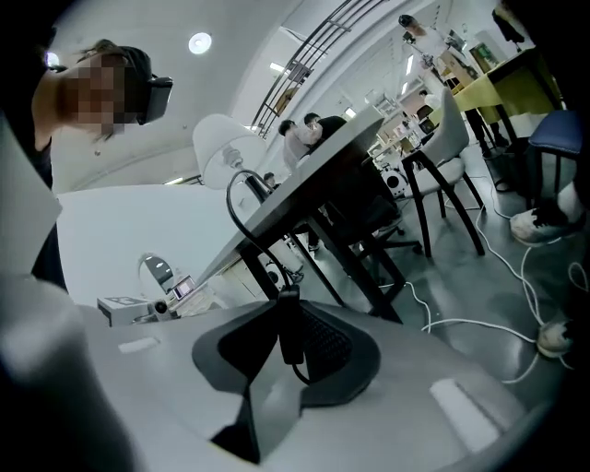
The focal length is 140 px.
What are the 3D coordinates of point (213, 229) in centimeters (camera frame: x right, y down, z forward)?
(-128.4, -7.7, 208.1)

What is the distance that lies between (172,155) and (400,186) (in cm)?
620.8

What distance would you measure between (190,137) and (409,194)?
589.8 cm

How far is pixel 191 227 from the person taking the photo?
6.159ft

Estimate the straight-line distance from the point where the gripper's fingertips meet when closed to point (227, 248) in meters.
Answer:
0.18

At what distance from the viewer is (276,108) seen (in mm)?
2843

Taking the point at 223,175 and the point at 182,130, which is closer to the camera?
the point at 223,175

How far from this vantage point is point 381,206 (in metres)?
0.77

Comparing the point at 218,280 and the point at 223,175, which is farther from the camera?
the point at 218,280

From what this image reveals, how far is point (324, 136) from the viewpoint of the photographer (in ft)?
3.76

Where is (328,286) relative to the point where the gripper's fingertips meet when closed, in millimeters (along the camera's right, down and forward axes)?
(240, 288, 755)

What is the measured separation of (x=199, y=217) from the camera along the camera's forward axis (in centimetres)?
202.0

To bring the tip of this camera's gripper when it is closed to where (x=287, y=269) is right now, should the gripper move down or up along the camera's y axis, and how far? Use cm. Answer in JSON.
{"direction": "down", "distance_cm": 44.2}

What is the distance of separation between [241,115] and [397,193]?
4.95 meters

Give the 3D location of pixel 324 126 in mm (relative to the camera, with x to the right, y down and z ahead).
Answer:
(303, -1043, 1146)

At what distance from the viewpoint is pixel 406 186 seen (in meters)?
1.66

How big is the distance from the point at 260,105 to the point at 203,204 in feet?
11.84

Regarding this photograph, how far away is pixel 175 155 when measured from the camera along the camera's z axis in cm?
354.1

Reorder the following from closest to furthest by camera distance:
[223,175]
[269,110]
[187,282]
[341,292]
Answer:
[223,175] < [341,292] < [187,282] < [269,110]

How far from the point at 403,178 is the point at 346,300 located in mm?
1926

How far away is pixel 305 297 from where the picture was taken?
1372 millimetres

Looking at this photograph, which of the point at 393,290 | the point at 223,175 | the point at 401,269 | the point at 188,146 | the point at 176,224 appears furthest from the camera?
the point at 188,146

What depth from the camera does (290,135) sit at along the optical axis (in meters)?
1.17

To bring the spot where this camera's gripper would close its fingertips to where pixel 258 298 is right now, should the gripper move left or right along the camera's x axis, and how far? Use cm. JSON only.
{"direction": "left", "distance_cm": 39.4}

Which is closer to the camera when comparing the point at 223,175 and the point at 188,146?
the point at 223,175

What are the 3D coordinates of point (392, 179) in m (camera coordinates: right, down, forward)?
(1.457, -0.801, 1.717)

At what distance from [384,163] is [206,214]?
321.3cm
